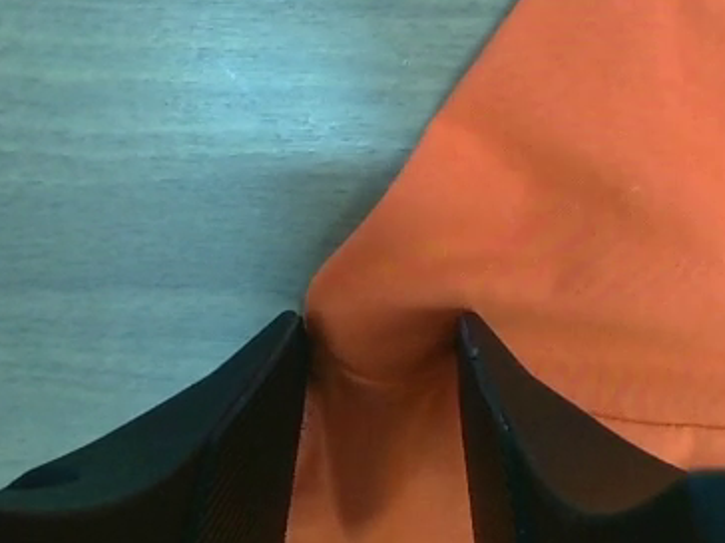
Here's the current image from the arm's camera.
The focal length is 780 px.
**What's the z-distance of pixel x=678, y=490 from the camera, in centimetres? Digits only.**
3.8

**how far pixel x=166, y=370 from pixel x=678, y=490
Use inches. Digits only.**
5.3

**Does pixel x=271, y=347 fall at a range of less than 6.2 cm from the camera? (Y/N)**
N

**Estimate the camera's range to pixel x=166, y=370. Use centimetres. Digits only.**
16.1

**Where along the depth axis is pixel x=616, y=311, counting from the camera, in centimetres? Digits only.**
14.9

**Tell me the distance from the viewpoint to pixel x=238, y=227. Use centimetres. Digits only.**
15.2

